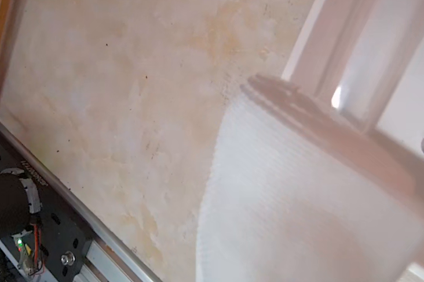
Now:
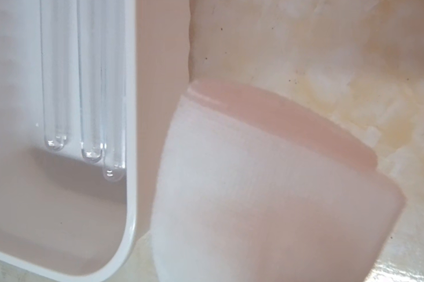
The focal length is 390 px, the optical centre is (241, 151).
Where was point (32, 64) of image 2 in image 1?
[384, 20]
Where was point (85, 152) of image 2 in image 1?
[411, 138]
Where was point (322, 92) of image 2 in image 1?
out of view
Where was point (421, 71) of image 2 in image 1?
out of view
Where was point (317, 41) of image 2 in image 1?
out of view
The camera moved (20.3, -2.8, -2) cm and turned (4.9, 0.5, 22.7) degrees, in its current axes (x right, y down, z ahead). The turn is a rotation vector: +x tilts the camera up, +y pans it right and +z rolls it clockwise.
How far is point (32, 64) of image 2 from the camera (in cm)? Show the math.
In image 1: (384, 20)
Lens distortion: small, but non-square pixels can throw off triangulation
Depth by eye ≈ 27.4 cm
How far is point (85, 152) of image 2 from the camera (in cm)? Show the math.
In image 1: (411, 138)
Lens distortion: small
With the camera's turn undone = (411, 138) rotated by (-4.9, -0.5, -22.7) degrees = (394, 107)
Shift in x = 394 - 85 = 309 px
Pixels from centre = 394 - 241 = 153 px
Depth = (focal length × move right - pixels from centre × move ahead) / shift = (390 × 20.3 - 153 × (-2)) / 309 = (7917 - (-306)) / 309 = 8223 / 309 = 26.6 cm
